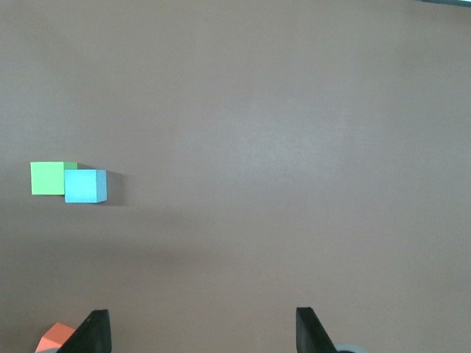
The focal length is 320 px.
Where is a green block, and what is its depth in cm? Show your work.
Pixel: (47, 178)
Endpoints: (54, 162), (54, 194)
Span in the image = 194 − 162 = 32 px
Actual span ≈ 6.0 cm
Depth = focal length × actual span / span in the image = 320 × 6.0 / 32 = 60.0 cm
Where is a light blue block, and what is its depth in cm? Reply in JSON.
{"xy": [87, 185], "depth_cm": 57.6}
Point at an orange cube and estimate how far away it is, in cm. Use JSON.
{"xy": [55, 336], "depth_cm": 62.1}
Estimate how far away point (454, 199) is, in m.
0.650
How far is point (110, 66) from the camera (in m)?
0.617
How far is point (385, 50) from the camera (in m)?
0.620
